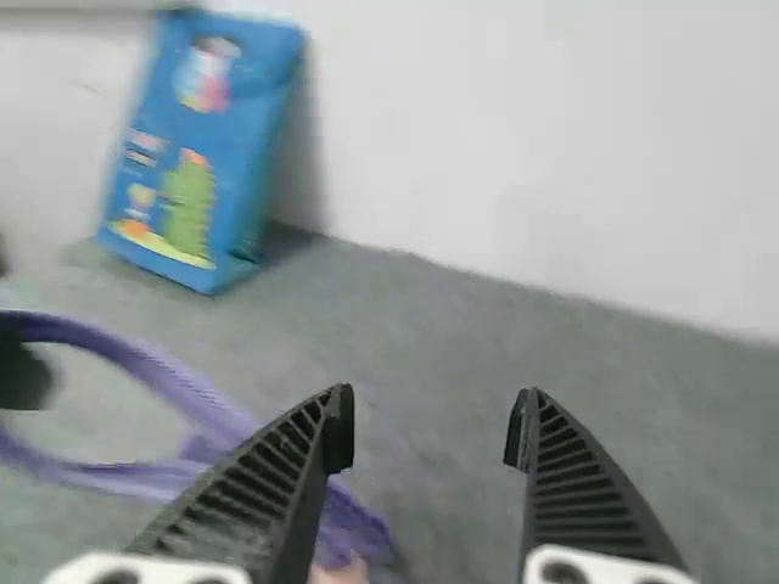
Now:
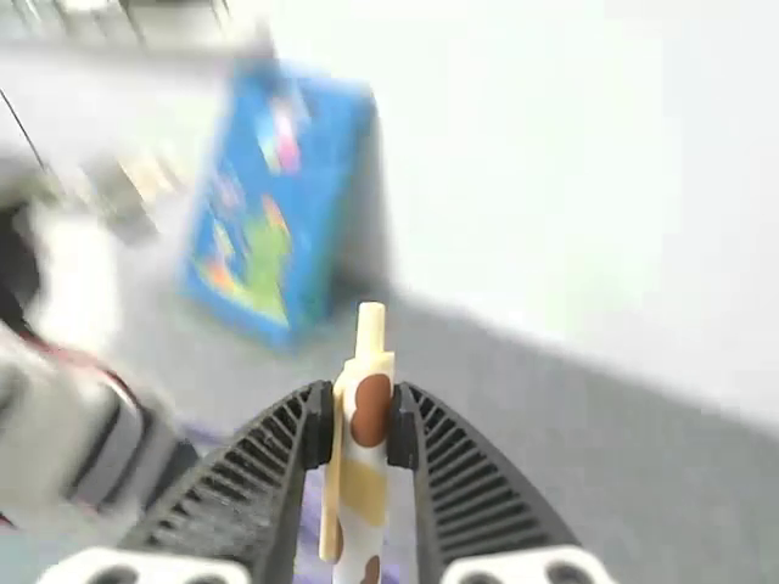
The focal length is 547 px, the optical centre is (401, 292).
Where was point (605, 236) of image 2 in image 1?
[546, 149]
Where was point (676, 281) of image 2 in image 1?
[621, 192]
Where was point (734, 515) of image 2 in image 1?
[692, 427]
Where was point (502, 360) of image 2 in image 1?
[445, 295]
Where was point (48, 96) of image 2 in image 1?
out of view
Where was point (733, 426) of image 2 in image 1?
[685, 340]
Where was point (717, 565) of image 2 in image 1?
[678, 478]
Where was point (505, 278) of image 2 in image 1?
[445, 208]
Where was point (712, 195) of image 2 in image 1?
[655, 90]
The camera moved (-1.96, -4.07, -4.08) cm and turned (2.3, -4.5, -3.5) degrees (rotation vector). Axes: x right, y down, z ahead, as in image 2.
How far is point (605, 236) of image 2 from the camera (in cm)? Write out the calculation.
Match in image 1: (546, 149)
Lens distortion: small
Corrected for the turn = (546, 149) rotated by (-2.3, 4.5, 3.5) degrees = (599, 180)
Shift in y = 180 - 236 = -56 px
Pixels from centre = 180 - 292 = -112 px
Depth = (focal length * move down - pixels from centre * move ahead) / shift = (547 * (-4.07) - (-112) * (-4.08)) / (-56) = (-2226.29 - 456.96) / (-56) = -2683.25 / (-56) = 47.9 cm
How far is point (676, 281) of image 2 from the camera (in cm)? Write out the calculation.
Match in image 1: (621, 192)
Lens distortion: small
Corrected for the turn = (621, 192) rotated by (-2.3, 4.5, 3.5) degrees = (676, 227)
Shift in y = 227 - 281 = -54 px
Pixels from centre = 227 - 292 = -65 px
Depth = (focal length * move down - pixels from centre * move ahead) / shift = (547 * (-4.07) - (-65) * (-4.08)) / (-54) = (-2226.29 - 265.2) / (-54) = -2491.49 / (-54) = 46.1 cm
